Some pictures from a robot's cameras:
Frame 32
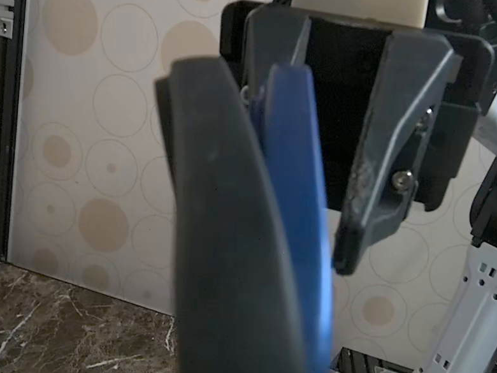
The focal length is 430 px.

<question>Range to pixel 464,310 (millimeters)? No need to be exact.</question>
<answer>443</answer>
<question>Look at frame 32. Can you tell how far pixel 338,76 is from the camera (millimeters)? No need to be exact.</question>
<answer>158</answer>
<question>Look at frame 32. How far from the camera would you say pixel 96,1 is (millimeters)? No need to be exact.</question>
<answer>759</answer>
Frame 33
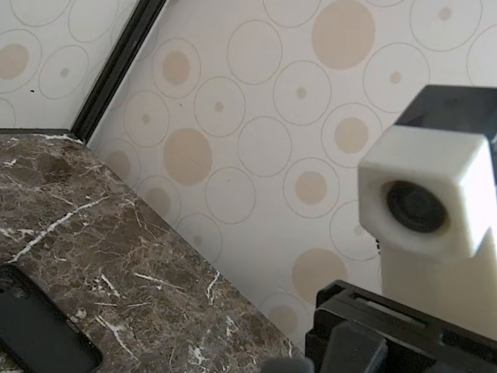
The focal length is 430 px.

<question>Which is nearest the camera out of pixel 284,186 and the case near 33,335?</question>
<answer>case near 33,335</answer>
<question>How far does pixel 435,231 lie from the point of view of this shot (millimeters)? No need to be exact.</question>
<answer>124</answer>
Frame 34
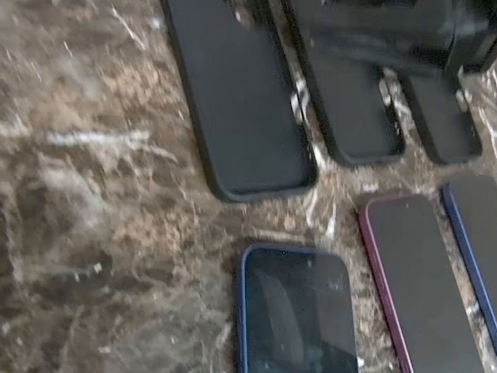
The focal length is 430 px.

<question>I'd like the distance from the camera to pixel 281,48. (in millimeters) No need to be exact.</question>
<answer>290</answer>
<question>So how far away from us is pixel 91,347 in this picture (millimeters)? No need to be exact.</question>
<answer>172</answer>
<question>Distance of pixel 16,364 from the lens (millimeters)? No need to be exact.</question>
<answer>157</answer>
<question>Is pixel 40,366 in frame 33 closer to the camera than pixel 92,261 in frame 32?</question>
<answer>yes</answer>
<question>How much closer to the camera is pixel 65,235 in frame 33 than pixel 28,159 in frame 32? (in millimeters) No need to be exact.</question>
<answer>256</answer>
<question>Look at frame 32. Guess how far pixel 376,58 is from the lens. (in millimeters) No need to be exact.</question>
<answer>152</answer>
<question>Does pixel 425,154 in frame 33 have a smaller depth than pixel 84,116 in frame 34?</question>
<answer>yes</answer>
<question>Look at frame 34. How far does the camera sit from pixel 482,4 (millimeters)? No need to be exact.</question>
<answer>196</answer>
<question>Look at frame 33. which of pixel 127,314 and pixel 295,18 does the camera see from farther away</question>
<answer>pixel 295,18</answer>
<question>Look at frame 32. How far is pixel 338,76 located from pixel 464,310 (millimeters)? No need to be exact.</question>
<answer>381</answer>
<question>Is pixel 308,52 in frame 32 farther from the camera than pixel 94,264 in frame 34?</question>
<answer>no</answer>
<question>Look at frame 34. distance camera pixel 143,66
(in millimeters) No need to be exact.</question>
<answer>233</answer>
